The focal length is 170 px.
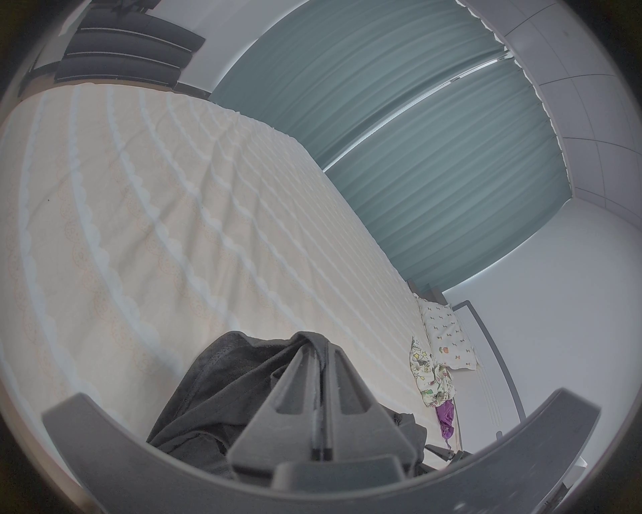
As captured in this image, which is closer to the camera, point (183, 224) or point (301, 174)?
point (183, 224)

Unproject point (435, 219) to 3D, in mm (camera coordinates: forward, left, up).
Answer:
(1429, -1074, 353)

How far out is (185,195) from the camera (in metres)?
0.20

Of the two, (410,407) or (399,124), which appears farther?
(399,124)

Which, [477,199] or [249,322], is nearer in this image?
[249,322]

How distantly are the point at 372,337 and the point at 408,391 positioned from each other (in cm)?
24.5

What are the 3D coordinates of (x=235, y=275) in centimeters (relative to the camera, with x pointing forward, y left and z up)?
(21.3, 11.2, -2.4)

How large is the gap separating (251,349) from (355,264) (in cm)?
52.1

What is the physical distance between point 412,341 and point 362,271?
443 millimetres

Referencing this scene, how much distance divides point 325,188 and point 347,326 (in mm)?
759

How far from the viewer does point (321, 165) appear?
1.45m

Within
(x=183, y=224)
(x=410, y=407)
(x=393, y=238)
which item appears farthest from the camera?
(x=393, y=238)

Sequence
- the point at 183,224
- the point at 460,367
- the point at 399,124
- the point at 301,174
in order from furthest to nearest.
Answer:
the point at 399,124, the point at 460,367, the point at 301,174, the point at 183,224

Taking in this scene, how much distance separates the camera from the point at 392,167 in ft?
4.36

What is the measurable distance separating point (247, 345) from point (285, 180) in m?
0.50

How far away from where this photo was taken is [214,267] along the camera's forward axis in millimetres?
194

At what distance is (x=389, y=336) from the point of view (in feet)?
1.71

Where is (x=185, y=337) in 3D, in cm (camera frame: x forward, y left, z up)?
(13.0, 12.8, -7.6)

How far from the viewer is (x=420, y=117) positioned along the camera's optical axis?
106.4 centimetres

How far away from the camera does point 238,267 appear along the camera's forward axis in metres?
0.22

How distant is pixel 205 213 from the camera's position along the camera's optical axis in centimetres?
21.9

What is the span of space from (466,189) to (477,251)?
2.214ft

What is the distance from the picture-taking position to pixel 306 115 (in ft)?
4.13
